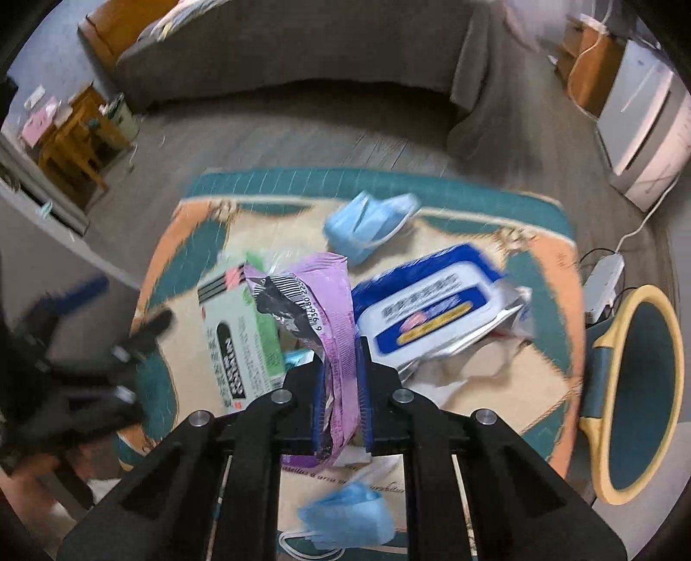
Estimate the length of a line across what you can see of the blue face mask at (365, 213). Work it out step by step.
Real span: about 5.1 cm
Edge pixels: (353, 198), (388, 240)
Apparent span = sqrt((388 - 353)^2 + (240 - 198)^2) = 55 px
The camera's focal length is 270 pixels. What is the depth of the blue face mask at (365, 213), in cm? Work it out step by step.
Depth = focal length * real span / apparent span = 270 * 5.1 / 55 = 25.0 cm
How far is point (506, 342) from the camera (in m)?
0.168
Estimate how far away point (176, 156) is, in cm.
77.1
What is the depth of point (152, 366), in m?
0.237
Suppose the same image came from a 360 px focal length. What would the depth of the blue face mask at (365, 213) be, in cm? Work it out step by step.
Depth = focal length * real span / apparent span = 360 * 5.1 / 55 = 33.4 cm
